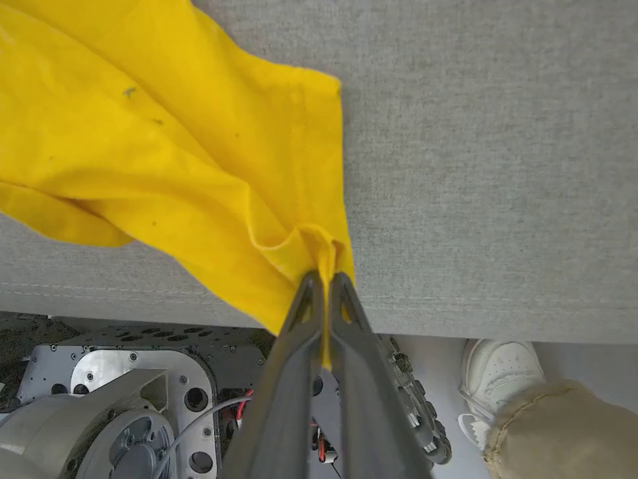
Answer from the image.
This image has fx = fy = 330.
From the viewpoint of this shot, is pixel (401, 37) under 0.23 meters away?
Yes

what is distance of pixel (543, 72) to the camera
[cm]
10.2

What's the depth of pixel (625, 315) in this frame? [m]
0.132

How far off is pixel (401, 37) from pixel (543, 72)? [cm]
4.7

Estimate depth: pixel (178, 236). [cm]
12.4

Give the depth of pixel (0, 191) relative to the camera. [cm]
12.5

